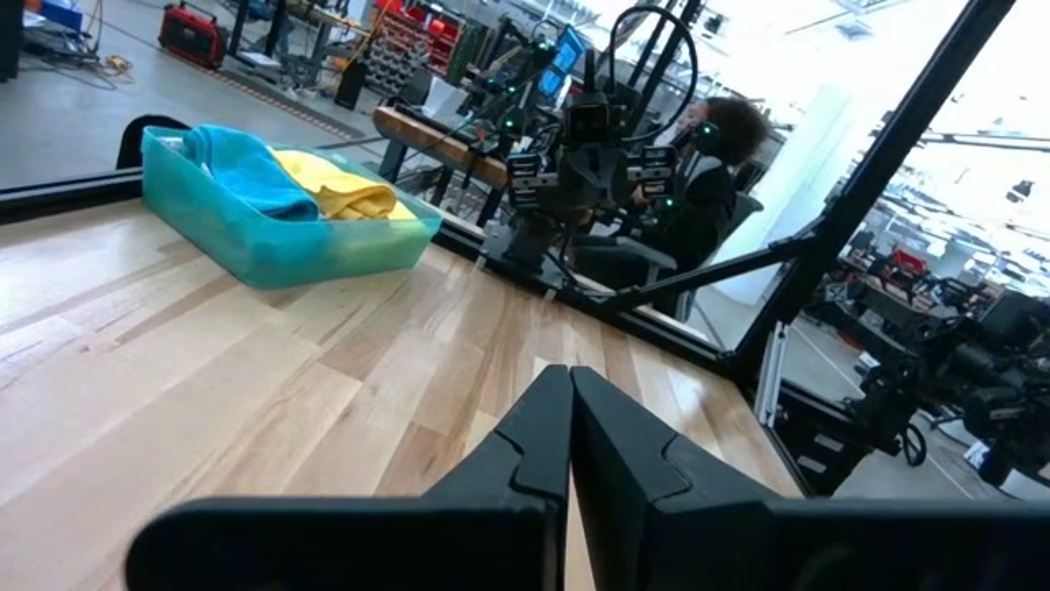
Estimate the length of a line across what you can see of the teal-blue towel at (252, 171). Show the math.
Actual span ~ 14.1 cm
Endpoints: (194, 129), (319, 219)
Span in pixels = sqrt((319 - 194)**2 + (219 - 129)**2) = 154 px
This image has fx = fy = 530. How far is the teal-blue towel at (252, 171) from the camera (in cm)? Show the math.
Distance = focal length * actual span / span in pixels = 530 * 14.1 / 154 = 48.5 cm
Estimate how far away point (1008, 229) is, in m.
4.017
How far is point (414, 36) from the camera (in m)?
4.584
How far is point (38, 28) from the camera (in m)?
3.416
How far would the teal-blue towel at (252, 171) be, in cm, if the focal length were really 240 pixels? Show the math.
Distance = focal length * actual span / span in pixels = 240 * 14.1 / 154 = 22.0 cm
